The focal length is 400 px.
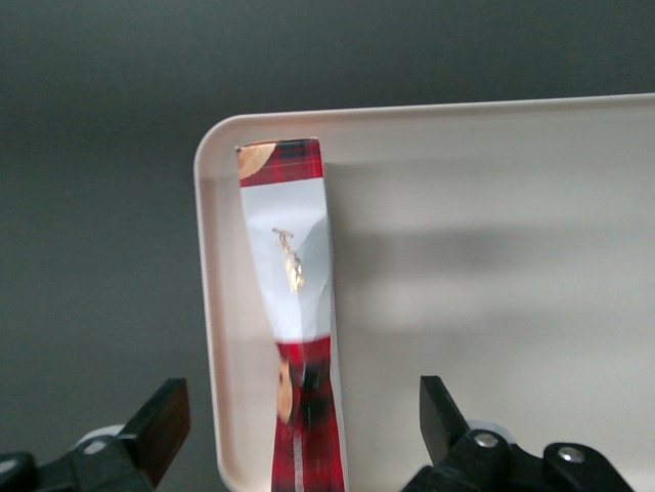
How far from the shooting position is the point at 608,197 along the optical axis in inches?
9.36

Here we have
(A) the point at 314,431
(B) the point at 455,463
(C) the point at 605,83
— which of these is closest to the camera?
(B) the point at 455,463

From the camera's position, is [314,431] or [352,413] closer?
[314,431]

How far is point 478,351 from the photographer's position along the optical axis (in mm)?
248

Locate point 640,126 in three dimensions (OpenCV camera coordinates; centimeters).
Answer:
(18.3, -7.4, 23.4)

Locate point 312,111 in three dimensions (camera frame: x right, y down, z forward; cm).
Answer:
(-1.1, -8.3, 23.5)

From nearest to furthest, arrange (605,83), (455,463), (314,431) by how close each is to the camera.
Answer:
(455,463) < (314,431) < (605,83)

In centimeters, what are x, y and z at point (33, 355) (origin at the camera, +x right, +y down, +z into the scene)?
(-19.5, 6.8, 25.9)

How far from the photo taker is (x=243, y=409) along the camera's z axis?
0.257 meters

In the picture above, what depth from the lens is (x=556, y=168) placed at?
0.237 m

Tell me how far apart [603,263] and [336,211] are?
16.7 centimetres

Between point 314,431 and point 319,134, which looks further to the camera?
point 319,134

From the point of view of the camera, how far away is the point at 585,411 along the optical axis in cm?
24.9

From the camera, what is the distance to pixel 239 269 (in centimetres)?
24.9

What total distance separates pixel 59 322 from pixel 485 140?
0.292 meters

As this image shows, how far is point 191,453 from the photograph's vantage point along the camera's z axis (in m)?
0.261

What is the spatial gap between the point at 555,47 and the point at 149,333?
0.996ft

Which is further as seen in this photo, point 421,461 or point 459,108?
point 421,461

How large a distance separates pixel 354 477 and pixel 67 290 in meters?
0.222

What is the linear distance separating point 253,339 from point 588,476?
0.645ft

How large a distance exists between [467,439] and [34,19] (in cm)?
31.8

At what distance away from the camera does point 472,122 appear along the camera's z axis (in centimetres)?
23.7

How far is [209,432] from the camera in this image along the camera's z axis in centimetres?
26.0
